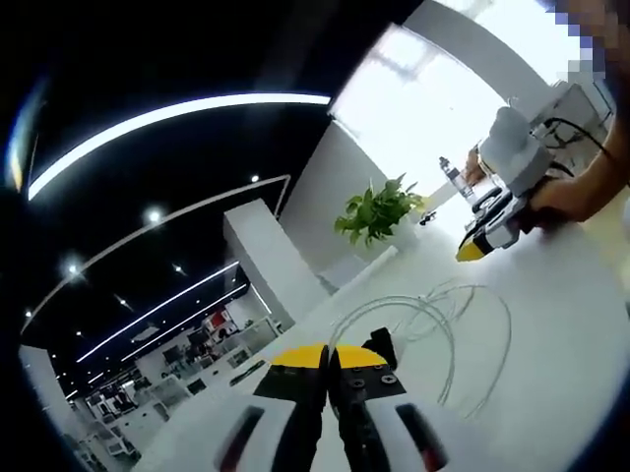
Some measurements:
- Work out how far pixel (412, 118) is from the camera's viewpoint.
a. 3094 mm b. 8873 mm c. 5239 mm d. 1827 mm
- d. 1827 mm
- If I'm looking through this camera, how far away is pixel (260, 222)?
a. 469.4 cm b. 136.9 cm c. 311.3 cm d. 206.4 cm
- c. 311.3 cm
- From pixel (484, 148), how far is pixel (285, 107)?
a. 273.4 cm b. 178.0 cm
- a. 273.4 cm
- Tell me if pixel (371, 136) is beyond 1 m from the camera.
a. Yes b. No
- a. Yes
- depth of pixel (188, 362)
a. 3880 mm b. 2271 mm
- a. 3880 mm
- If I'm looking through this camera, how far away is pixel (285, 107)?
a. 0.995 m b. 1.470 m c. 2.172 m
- c. 2.172 m
